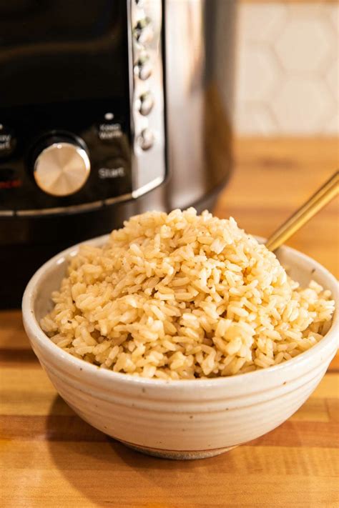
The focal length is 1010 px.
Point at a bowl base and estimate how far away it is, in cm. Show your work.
Pixel: (177, 452)
Edges: (119, 439), (236, 446)
Size in the image = √((236 − 119)² + (446 − 439)²) = 117 px
Real size ≈ 5.8 cm
Distance = focal length × real size / size in the image = 1010 × 5.8 / 117 = 50.1 cm
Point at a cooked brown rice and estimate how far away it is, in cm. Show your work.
Pixel: (184, 300)
Edges: (53, 296), (332, 306)
Size in the image = √((332 − 53)² + (306 − 296)²) = 279 px
Real size ≈ 13.6 cm
Distance = focal length × real size / size in the image = 1010 × 13.6 / 279 = 49.2 cm
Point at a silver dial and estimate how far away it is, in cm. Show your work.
Pixel: (61, 168)
Edges: (36, 183), (86, 154)
Size in the image = √((86 − 36)² + (183 − 154)²) = 58 px
Real size ≈ 3.3 cm
Distance = focal length × real size / size in the image = 1010 × 3.3 / 58 = 57.5 cm
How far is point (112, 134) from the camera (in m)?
0.590
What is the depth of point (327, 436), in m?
0.523
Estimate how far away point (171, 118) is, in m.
0.623
